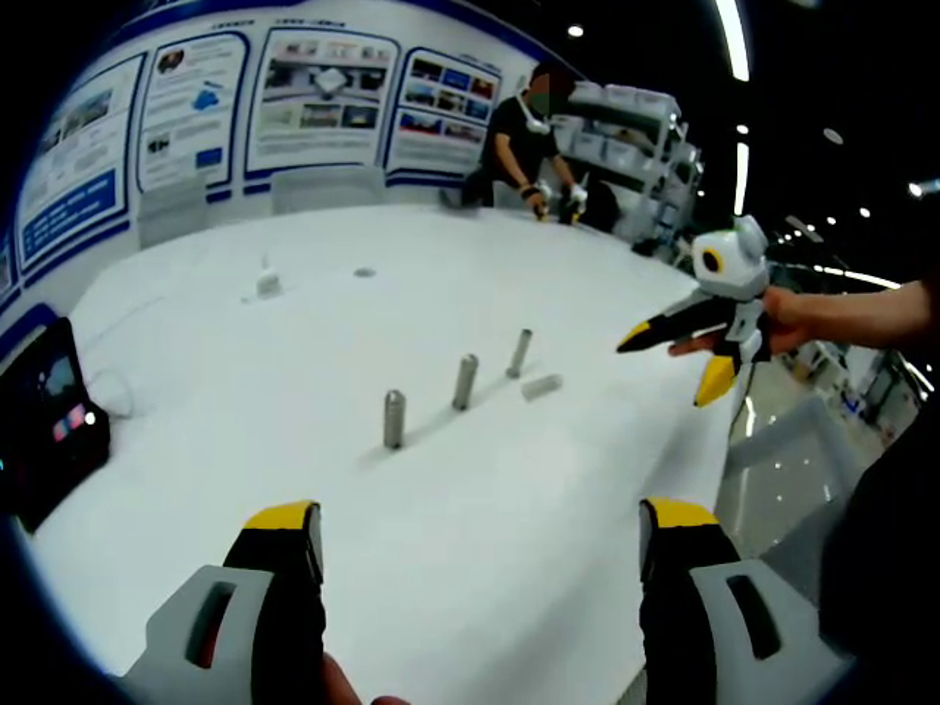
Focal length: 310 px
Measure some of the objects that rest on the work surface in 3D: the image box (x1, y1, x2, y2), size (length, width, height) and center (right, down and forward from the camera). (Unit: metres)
- silver metal cylinder: [383, 391, 405, 449]; [0.015, 0.009, 0.056]; [-0.057, 0.053, 0.223] m

